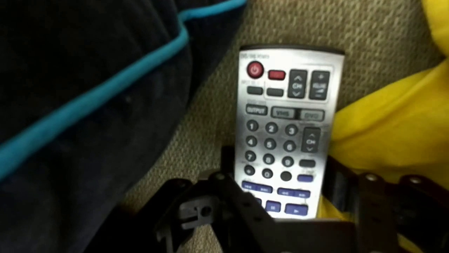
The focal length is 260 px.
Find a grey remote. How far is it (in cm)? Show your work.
Location: (289, 74)
Edge pixels: (236, 127), (330, 135)
Size in the image = sqrt((330 - 236)**2 + (135 - 127)**2) = 94 px
Physical size ~ 4.9 cm
Distance from the camera = focal length * physical size / size in the image = 260 * 4.9 / 94 = 13.6 cm
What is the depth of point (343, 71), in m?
0.135
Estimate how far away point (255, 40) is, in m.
0.136
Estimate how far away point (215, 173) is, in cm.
12.7
